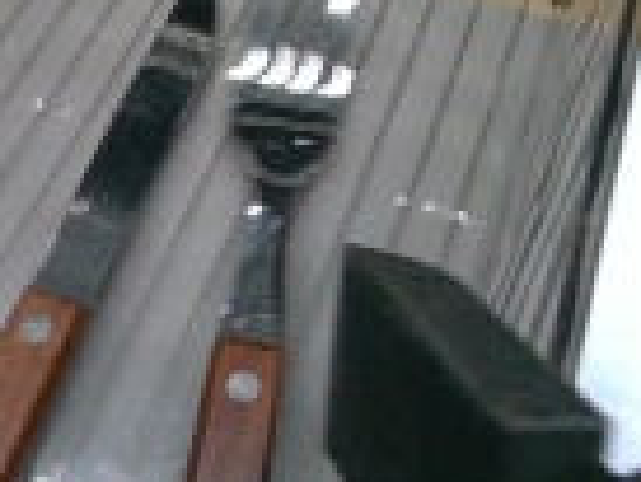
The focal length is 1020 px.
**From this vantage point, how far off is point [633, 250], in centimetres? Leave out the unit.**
23.9

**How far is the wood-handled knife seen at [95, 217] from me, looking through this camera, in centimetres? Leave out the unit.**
20.8

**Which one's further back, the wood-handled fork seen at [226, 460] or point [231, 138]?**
point [231, 138]

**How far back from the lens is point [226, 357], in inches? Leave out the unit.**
7.4

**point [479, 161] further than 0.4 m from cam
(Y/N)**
N

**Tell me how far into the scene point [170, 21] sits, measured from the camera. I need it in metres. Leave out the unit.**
0.245

